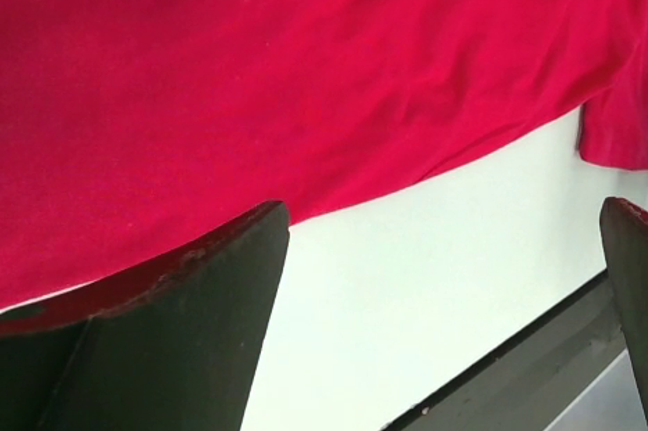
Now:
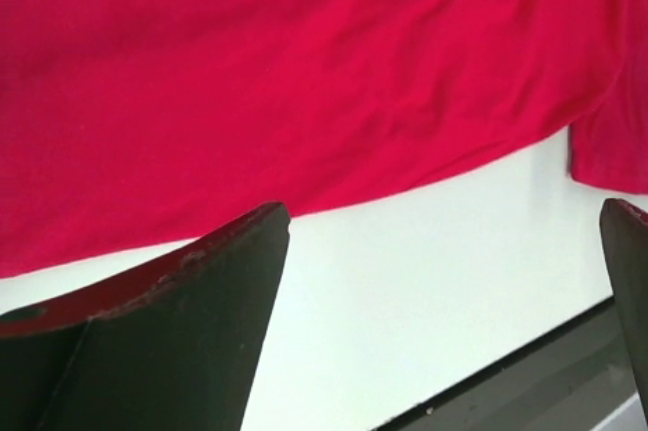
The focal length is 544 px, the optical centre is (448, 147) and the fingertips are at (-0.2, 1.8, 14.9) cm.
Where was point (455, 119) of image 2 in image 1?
[476, 99]
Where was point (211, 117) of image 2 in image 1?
[197, 104]
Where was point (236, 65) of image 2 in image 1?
[231, 36]
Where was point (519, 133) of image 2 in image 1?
[537, 112]
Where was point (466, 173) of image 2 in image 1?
[481, 159]
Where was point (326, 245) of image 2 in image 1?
[329, 251]
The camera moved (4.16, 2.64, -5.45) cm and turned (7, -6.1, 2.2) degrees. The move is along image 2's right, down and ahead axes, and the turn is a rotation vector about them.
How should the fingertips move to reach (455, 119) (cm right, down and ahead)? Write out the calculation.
Same point in image 1: (476, 99)
Lens distortion: small
Corrected for the turn = (476, 99) rotated by (-7, 6.1, -2.2) degrees = (534, 163)
Disparity in x = 534 - 455 = 79 px
Pixels from centre = 534 - 448 = 86 px
Depth = (focal length · move right - pixels from centre · move ahead) / disparity = (544 · 4.16 - 86 · (-5.45)) / 79 = (2263.04 - (-468.7)) / 79 = 2731.74 / 79 = 34.6 cm
Right of the camera = (x - centre x) · depth / focal length = (455 - 448) · 34.6 / 544 = 0.4 cm
Down from the camera = (y - centre y) · depth / focal length = (119 - 147) · 34.6 / 544 = -1.8 cm
Offset = (right, down, depth) - fingertips = (0.4, -1.8, 34.6) - (-0.2, 1.8, 14.9) = (0.6, -3.6, 19.7) cm
If I closed now, would that point be between the fingertips? no
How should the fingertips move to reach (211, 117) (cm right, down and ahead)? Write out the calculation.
Same point in image 1: (197, 104)
Lens distortion: small
Corrected for the turn = (197, 104) rotated by (-7, 6.1, -2.2) degrees = (264, 179)
Disparity in y = 179 - 117 = 62 px
Pixels from centre = 179 - 147 = 32 px
Depth = (focal length · move down - pixels from centre · move ahead) / disparity = (544 · 2.64 - 32 · (-5.45)) / 62 = (1436.16 - (-174.4)) / 62 = 1610.56 / 62 = 26.0 cm
Right of the camera = (x - centre x) · depth / focal length = (211 - 448) · 26.0 / 544 = -11.3 cm
Down from the camera = (y - centre y) · depth / focal length = (117 - 147) · 26.0 / 544 = -1.4 cm
Offset = (right, down, depth) - fingertips = (-11.3, -1.4, 26.0) - (-0.2, 1.8, 14.9) = (-11.1, -3.2, 11.1) cm
If I closed now, would that point be between the fingertips? no
